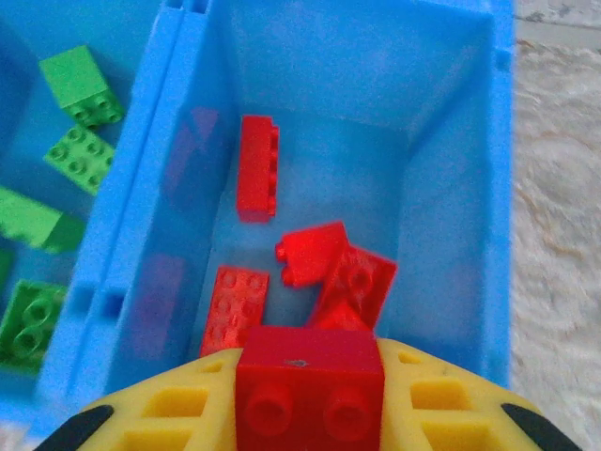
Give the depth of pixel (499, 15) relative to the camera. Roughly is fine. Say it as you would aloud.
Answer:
Seventeen centimetres.
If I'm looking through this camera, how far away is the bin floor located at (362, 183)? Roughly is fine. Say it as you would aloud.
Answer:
Twenty-six centimetres.
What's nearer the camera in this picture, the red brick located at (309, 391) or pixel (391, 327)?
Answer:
The red brick located at (309, 391).
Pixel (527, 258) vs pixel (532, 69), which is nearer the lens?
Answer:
Pixel (527, 258).
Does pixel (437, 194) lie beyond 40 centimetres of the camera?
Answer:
No.
